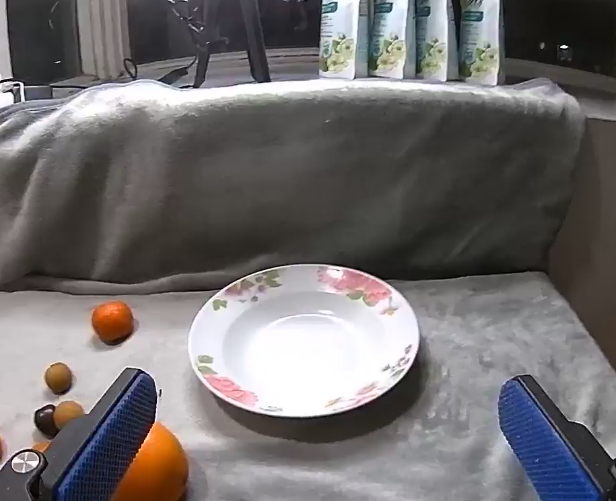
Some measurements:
Pixel (x=285, y=28) lies at roughly 102.8 centimeters from the camera.
Along the camera's viewing axis, pixel (x=187, y=126) is 34.9 centimeters out.
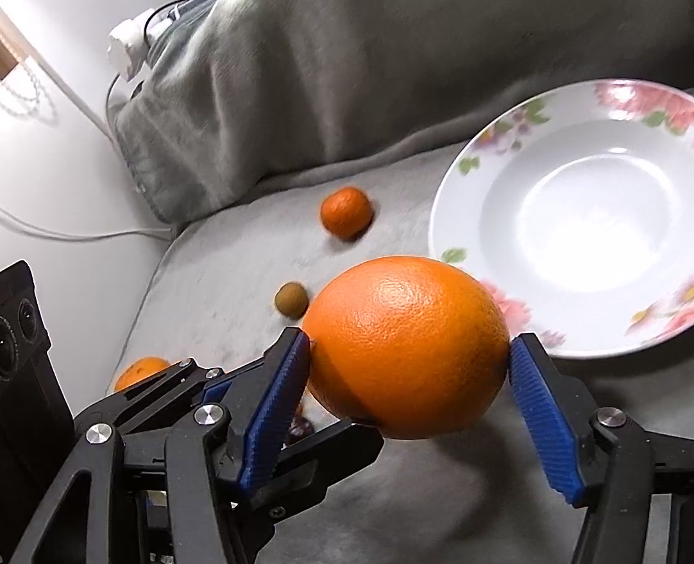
Pixel (x=477, y=520) lies at roughly 14.3 centimeters from the camera.
Along the camera's viewing axis, pixel (x=263, y=282) is 35.0 centimeters out.
